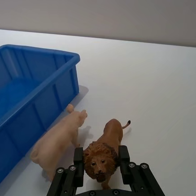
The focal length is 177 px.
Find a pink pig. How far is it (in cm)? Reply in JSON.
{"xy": [59, 145], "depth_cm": 19.2}
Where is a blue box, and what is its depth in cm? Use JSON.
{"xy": [50, 101], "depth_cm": 26.1}
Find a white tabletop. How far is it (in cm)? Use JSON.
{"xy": [177, 85], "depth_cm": 33.0}
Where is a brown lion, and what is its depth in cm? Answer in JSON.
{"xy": [111, 131], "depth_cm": 18.6}
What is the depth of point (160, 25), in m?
0.450
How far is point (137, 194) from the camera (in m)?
0.108
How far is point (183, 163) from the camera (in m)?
0.216
